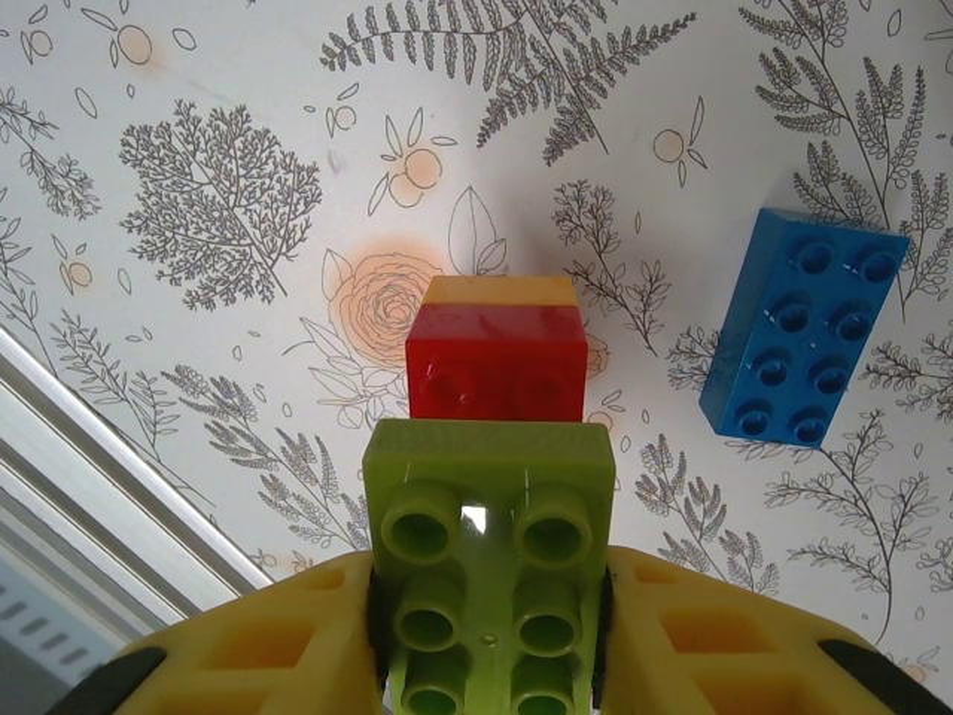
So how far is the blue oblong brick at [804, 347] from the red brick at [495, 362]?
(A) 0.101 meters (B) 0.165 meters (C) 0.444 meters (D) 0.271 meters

(A) 0.101 meters

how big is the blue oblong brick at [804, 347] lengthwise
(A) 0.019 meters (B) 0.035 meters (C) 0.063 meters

(C) 0.063 meters

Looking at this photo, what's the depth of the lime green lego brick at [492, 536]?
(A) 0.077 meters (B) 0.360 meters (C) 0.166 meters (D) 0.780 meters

(A) 0.077 meters

